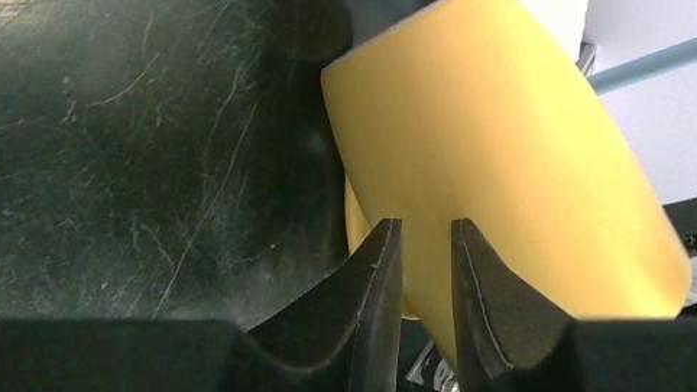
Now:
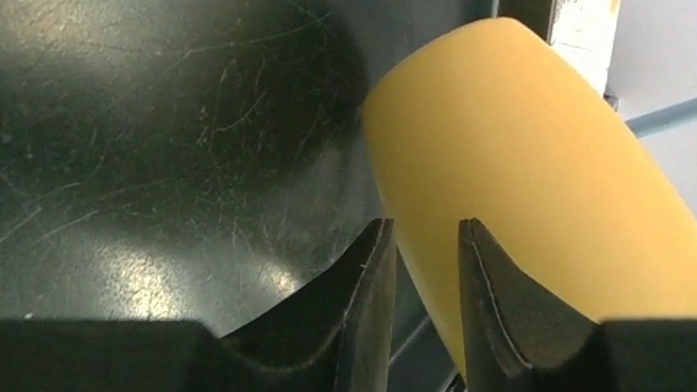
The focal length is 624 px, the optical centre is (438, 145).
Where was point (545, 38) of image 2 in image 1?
out of view
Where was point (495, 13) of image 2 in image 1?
out of view
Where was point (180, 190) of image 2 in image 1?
[48, 186]
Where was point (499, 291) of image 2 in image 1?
on the gripper
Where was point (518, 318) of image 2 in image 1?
on the gripper
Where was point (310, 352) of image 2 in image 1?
on the gripper
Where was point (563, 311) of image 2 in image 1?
on the gripper
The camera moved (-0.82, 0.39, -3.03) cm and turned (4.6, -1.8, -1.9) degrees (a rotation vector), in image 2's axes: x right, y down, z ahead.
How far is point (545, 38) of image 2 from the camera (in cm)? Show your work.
In image 1: out of view, so can't triangulate
Estimated depth ≈ 29.7 cm
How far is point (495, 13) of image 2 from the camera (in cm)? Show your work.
In image 1: out of view, so can't triangulate
Estimated depth ≈ 29.4 cm
